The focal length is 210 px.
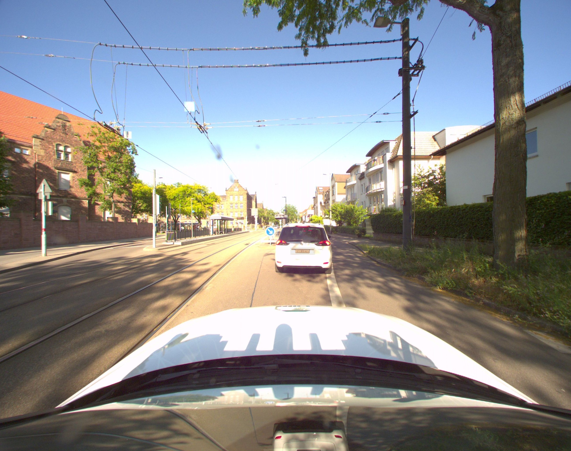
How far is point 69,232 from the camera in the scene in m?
19.0

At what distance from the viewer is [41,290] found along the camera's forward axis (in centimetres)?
551

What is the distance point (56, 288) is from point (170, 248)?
10403 millimetres

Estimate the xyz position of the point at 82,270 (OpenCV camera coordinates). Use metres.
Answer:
(-7.75, 1.72, 8.01)

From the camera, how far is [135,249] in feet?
48.7

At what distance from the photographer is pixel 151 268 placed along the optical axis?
816 centimetres

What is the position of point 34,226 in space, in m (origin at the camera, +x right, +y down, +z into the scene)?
(-19.13, 0.19, 16.02)

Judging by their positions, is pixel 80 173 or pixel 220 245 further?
pixel 80 173

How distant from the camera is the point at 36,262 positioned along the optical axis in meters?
9.51

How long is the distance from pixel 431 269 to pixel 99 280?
9.52 meters

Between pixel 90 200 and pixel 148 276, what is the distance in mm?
38264

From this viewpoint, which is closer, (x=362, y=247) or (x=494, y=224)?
(x=494, y=224)

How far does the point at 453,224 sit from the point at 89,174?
4230cm

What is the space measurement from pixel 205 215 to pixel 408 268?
55959mm

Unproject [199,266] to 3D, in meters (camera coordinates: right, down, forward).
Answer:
(-3.52, 1.62, 8.31)

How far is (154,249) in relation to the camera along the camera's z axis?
14100 millimetres

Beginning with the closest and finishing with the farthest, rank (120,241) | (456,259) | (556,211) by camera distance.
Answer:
(456,259), (556,211), (120,241)

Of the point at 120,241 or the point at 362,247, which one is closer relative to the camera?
the point at 362,247

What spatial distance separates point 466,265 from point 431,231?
24.7 feet

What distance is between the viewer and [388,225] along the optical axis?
16.3 m

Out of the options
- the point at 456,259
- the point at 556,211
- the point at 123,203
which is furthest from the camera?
the point at 123,203

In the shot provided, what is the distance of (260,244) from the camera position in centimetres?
1785

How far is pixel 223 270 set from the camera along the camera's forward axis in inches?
297
